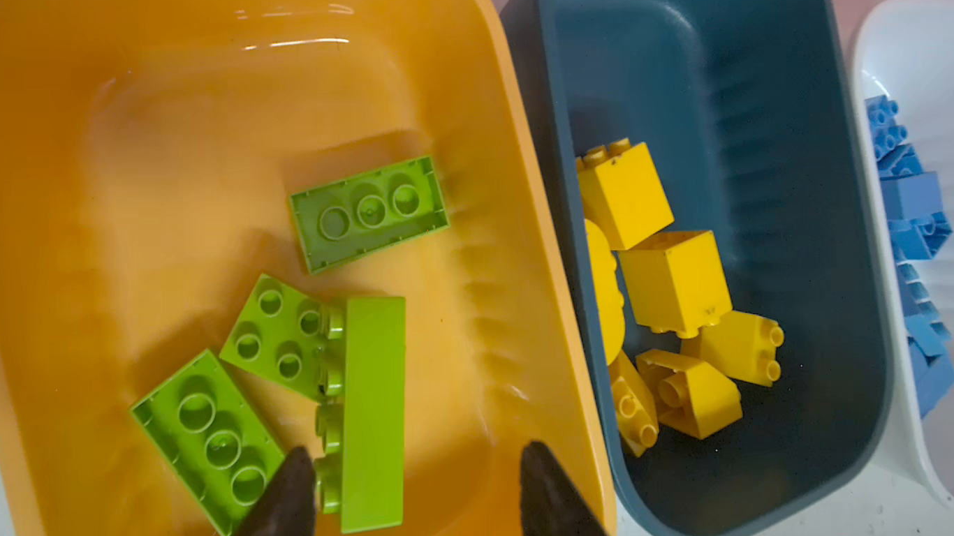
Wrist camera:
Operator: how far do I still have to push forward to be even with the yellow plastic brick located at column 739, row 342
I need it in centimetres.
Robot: ~12 cm
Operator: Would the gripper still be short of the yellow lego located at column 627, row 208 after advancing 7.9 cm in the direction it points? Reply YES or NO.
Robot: YES
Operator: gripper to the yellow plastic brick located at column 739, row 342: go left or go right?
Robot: Right
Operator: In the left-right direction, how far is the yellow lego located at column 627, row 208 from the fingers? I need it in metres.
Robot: Right: 0.10 m
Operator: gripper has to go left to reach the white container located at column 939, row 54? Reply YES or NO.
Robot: NO
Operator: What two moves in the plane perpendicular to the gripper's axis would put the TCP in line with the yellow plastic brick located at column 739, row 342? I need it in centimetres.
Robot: Right: 17 cm, down: 8 cm
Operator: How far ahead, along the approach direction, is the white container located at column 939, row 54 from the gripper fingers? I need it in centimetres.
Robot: ~24 cm
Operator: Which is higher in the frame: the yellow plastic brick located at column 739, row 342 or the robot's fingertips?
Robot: The yellow plastic brick located at column 739, row 342
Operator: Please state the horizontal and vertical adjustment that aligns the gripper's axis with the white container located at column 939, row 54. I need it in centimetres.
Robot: Right: 34 cm, up: 4 cm
